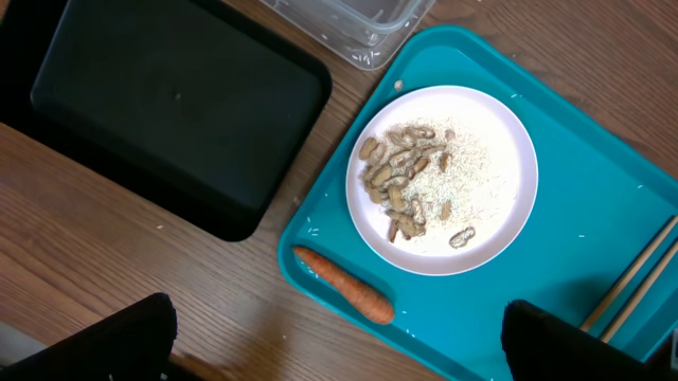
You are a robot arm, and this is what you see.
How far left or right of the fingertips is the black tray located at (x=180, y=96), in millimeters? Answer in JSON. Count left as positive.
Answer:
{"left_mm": 157}
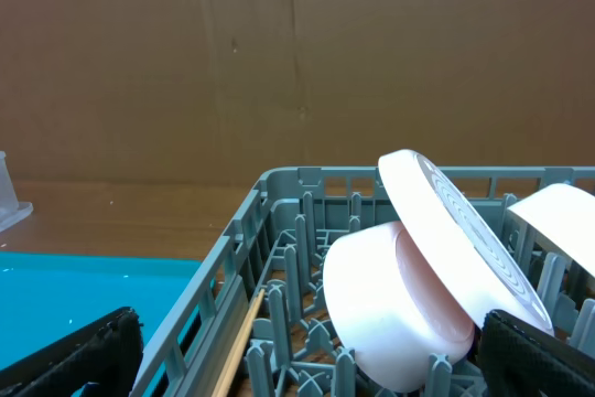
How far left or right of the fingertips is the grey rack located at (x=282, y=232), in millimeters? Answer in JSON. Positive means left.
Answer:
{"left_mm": 36}
